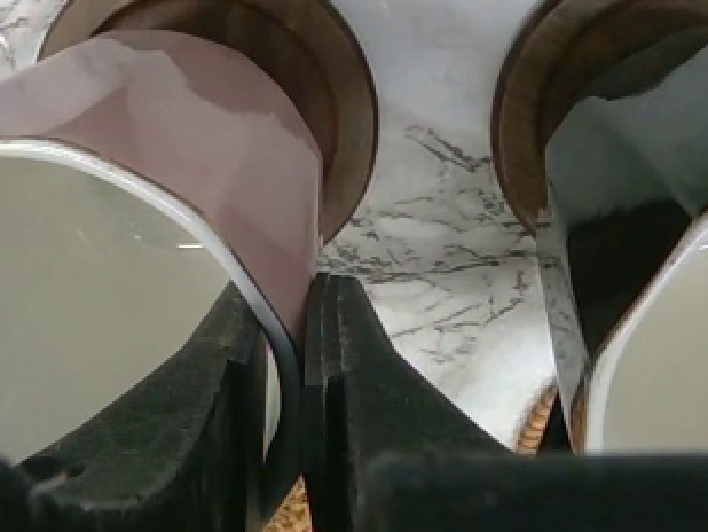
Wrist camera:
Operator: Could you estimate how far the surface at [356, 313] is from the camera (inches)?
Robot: 4.8 in
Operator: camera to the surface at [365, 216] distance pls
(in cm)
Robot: 24.3 cm
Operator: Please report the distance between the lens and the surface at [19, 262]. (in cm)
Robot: 18.1 cm
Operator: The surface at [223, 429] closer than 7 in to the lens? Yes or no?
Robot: yes
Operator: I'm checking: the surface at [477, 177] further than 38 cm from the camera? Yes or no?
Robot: no
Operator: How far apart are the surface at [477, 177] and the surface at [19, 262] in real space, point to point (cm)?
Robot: 11.7 cm
